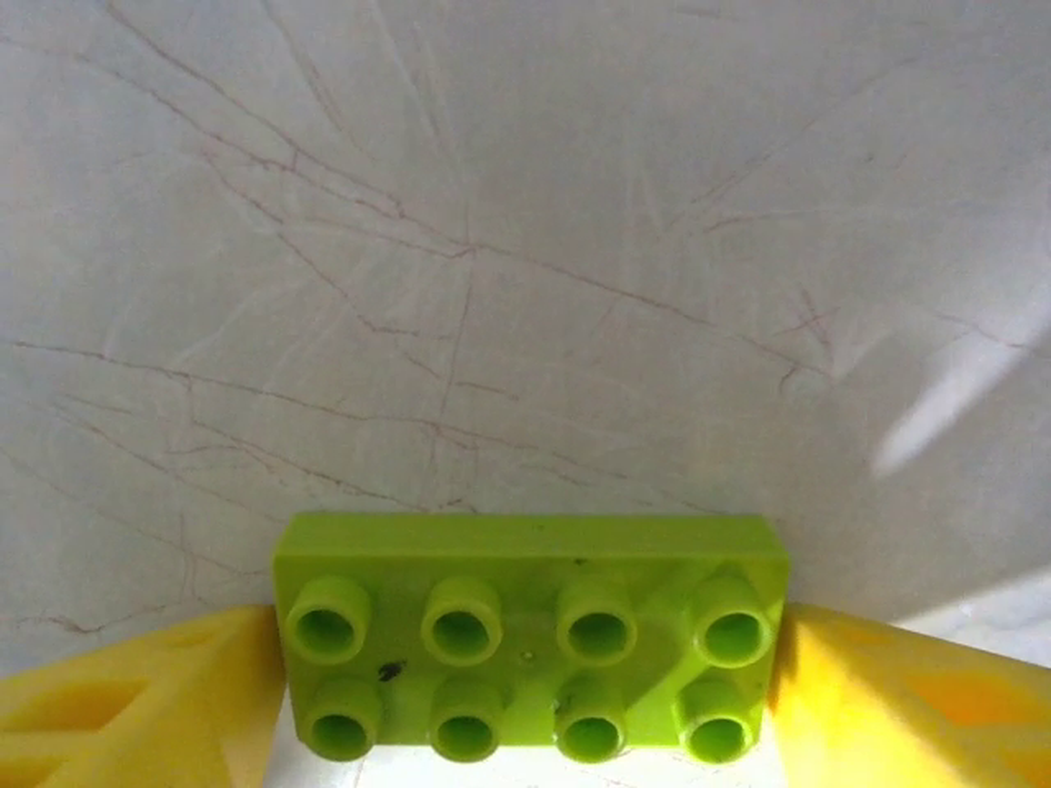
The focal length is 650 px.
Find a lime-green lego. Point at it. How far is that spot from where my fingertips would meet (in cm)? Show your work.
Where the fingertips would meet: pixel (521, 640), depth ≈ 9.3 cm
Lime-green lego: pixel (468, 636), depth ≈ 8.0 cm
Ahead = object depth − fingertip depth = 8.0 − 9.3 = -1.3 cm
Right of the fingertips ≈ -0.7 cm
Down from the fingertips ≈ -0.5 cm
Total distance = √(ahead² + right² + down²) = √((-1.3)² + (-0.7)² + (-0.5)²) = 1.6 cm
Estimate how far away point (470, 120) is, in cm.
6.9
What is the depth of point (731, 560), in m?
0.077
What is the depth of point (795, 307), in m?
0.076
